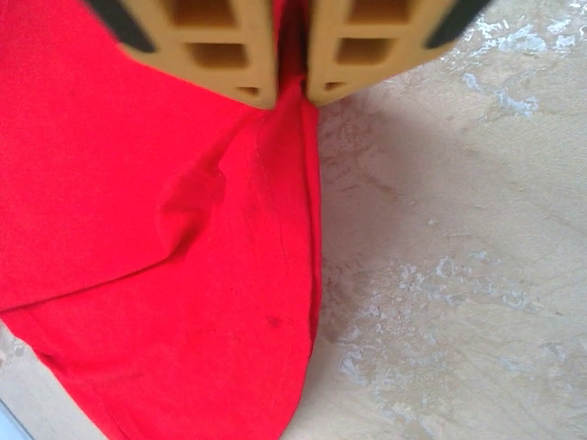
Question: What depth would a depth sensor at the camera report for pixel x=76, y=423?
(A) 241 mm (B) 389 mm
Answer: B

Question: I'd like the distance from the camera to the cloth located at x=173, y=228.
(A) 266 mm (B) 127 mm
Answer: A

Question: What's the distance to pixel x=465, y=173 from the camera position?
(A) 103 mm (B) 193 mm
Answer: B

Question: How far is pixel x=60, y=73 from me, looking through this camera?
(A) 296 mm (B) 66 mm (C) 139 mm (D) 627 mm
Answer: A

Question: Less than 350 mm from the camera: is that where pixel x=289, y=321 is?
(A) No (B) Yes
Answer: B

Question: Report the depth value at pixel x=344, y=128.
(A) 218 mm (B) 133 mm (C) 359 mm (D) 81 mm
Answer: A

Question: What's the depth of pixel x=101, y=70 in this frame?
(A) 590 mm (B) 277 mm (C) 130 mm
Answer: B

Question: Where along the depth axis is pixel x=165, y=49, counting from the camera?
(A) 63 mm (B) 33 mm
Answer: A

